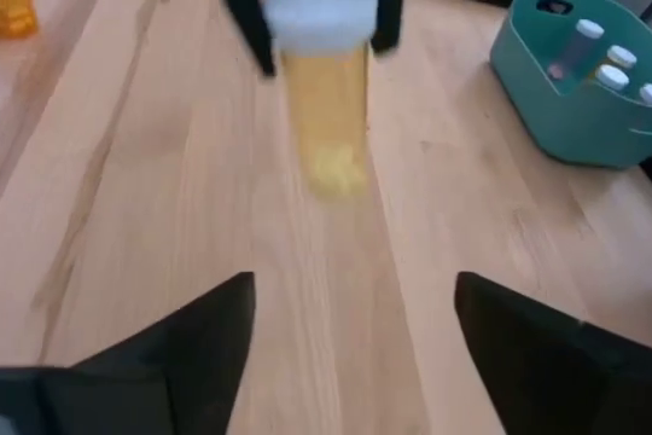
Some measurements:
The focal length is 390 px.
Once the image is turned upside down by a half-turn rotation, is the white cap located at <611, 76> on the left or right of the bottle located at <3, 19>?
left

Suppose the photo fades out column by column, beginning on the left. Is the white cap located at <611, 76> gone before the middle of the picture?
no

